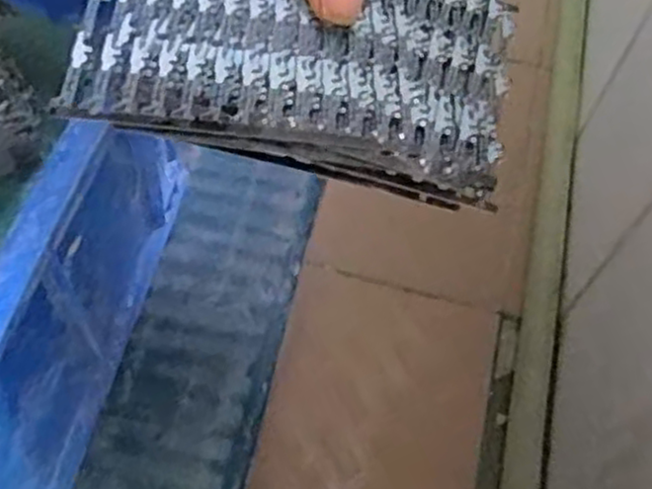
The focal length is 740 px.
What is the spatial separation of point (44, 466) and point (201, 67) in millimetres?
276

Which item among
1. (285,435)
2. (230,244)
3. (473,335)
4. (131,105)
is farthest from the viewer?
(473,335)

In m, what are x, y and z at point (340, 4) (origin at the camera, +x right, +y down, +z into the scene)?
(0.005, -0.073, 0.222)

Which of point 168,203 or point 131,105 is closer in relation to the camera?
point 131,105

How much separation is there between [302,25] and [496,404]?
454 mm

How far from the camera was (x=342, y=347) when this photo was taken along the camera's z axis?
1.999ft

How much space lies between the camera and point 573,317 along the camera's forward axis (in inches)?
23.16

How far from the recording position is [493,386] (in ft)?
2.010

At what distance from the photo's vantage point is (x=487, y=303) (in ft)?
2.117

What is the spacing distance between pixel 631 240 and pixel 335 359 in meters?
0.250

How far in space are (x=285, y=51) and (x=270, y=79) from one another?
0.013 metres

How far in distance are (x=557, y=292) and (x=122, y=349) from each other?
1.211ft

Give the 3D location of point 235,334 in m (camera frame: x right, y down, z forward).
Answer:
(-0.055, 0.056, 0.466)

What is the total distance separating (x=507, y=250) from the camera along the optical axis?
0.664 metres

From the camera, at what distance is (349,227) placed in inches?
26.50

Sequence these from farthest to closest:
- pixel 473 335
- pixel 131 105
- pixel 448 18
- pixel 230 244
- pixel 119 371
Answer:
pixel 473 335
pixel 230 244
pixel 119 371
pixel 448 18
pixel 131 105

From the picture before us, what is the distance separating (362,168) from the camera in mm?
203

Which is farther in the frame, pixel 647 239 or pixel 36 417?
pixel 647 239

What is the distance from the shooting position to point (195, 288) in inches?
18.78

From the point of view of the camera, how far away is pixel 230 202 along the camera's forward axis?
1.680 feet

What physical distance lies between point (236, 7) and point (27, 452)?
0.266m

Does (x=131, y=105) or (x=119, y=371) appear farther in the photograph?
(x=119, y=371)

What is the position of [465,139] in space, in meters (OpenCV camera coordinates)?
(0.041, -0.031, 0.211)
